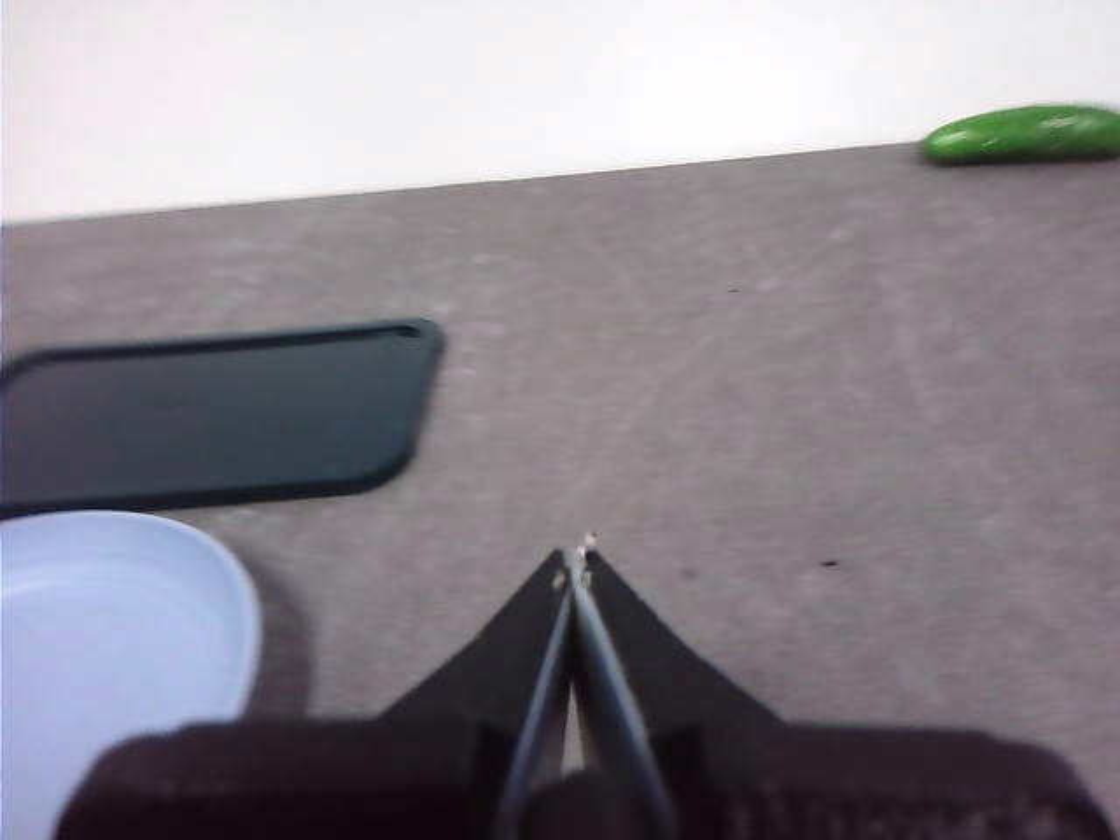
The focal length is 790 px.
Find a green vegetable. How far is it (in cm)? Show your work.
Location: (1024, 133)
Edges: (1018, 107), (1020, 163)
Size in pixels = √((1020 − 1018)² + (163 − 107)²) = 56 px
Actual size ≈ 4.4 cm
Depth = focal length × actual size / size in pixels = 790 × 4.4 / 56 = 62.1 cm
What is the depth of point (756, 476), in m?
0.341
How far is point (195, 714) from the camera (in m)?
0.262
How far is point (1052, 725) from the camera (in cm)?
23.5
